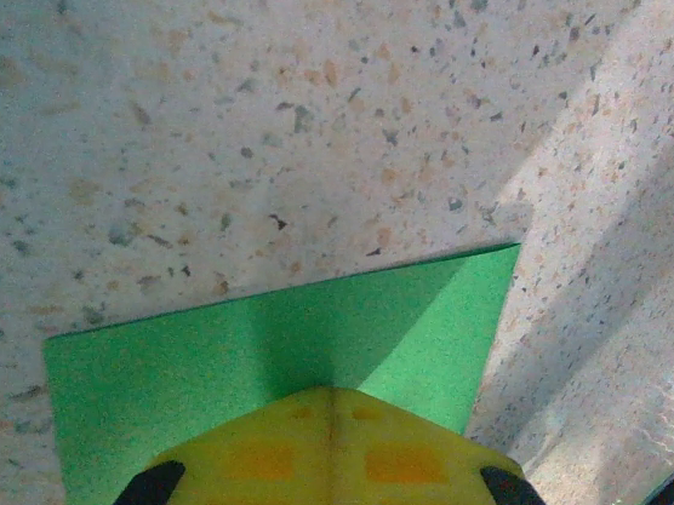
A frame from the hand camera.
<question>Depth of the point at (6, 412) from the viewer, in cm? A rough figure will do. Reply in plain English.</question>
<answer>The point at (6, 412) lies at roughly 6 cm from the camera.</answer>
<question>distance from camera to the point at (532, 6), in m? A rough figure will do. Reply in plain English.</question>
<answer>Relative to the camera, the point at (532, 6) sits at a depth of 0.08 m.</answer>
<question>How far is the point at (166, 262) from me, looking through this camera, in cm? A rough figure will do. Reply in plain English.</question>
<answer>Seen from the camera, the point at (166, 262) lies at a depth of 6 cm.</answer>
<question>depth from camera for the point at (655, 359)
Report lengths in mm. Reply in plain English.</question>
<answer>In camera coordinates, the point at (655, 359) has a depth of 225 mm.</answer>
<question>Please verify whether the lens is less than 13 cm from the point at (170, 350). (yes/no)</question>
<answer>yes</answer>
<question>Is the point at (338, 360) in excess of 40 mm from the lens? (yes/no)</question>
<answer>yes</answer>
